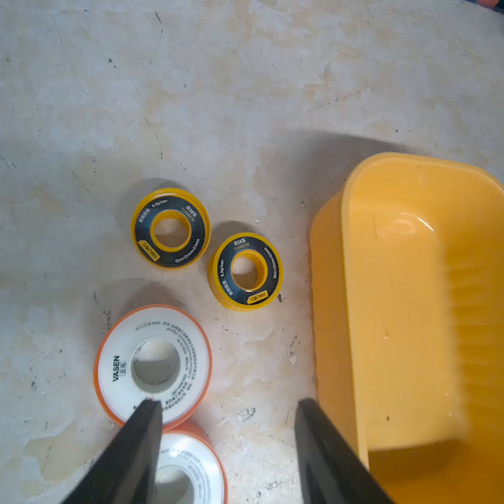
What's the depth to the white-faced spool at column 155, row 367? A rough figure will do. Spell it out. -> twenty centimetres
The white-faced spool at column 155, row 367: left or right of the hand? -> left
